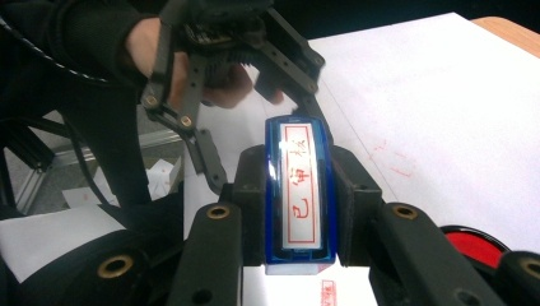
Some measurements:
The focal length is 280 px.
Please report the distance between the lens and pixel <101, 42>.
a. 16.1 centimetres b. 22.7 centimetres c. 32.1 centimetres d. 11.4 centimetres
b

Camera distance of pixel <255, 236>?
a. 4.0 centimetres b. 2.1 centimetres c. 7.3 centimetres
c

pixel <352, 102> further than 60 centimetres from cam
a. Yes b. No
b

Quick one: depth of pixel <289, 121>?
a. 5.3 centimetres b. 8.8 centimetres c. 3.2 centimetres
b

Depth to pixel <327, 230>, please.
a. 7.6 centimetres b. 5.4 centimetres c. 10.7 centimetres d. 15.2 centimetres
a

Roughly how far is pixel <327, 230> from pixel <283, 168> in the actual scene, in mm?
21 millimetres

